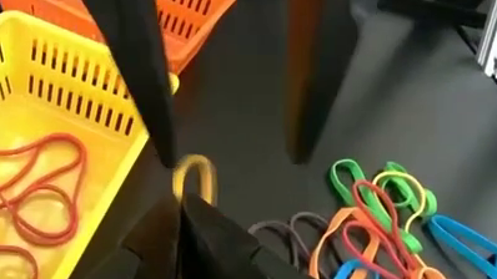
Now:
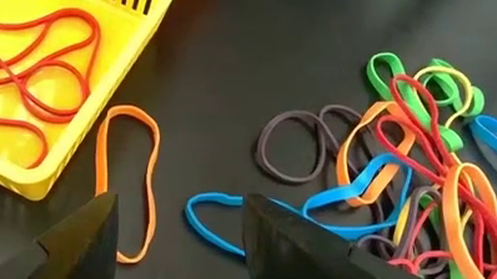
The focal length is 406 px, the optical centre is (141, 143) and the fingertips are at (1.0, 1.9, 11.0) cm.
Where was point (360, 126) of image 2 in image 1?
[328, 233]
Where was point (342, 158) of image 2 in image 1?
[314, 265]
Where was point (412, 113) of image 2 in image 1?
[374, 217]
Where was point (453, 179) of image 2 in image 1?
out of view
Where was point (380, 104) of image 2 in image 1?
[345, 210]
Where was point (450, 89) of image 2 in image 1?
[406, 191]
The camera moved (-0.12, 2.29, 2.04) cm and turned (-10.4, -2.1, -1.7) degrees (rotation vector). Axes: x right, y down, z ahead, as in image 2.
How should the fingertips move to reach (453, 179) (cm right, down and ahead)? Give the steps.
In image 1: out of view, so can't triangulate
Estimated depth ≈ 19.8 cm
Right of the camera ≈ 15.5 cm
Down from the camera ≈ 1.8 cm
Offset = (right, down, depth) - fingertips = (15.5, 1.8, 19.8) - (1.0, 1.9, 11.0) = (14.5, -0.1, 8.8) cm
Between the fingers? no
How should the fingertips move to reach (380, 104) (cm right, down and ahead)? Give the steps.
In image 1: (345, 210)
Lens distortion: small
Without the rotation = (345, 210) rotated by (10.4, 2.1, 1.7) degrees = (360, 143)
Disparity in y = 143 - 104 = 39 px
Pixels from centre = 143 - 143 = 0 px
Depth = (focal length * move down - pixels from centre * move ahead) / disparity = (406 * 2.29 - 0 * 2.04) / 39 = (929.74 - 0) / 39 = 929.74 / 39 = 23.8 cm
Right of the camera ≈ 14.2 cm
Down from the camera ≈ -2.4 cm
Offset = (right, down, depth) - fingertips = (14.2, -2.4, 23.8) - (1.0, 1.9, 11.0) = (13.2, -4.3, 12.8) cm
Between the fingers? no
